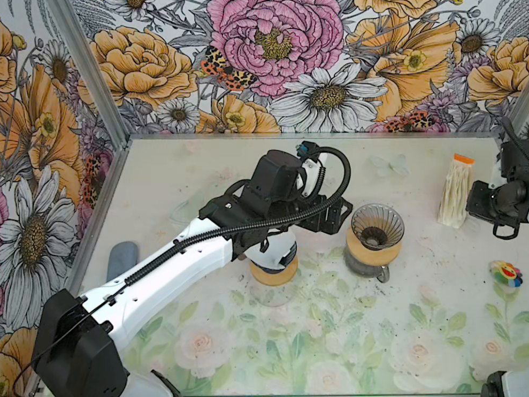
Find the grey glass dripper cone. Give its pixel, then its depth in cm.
(381, 227), 89.7 cm
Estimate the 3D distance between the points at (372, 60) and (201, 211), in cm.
70.8
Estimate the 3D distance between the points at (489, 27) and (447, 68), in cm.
14.1
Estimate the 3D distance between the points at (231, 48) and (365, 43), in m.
0.345
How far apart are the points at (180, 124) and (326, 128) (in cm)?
45.0
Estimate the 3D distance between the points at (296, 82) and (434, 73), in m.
0.378
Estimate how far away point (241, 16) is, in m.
0.988
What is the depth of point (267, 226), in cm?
52.2
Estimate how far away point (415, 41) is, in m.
1.043
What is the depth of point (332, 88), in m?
1.150
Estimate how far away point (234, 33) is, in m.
1.021
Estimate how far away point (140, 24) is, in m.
0.994
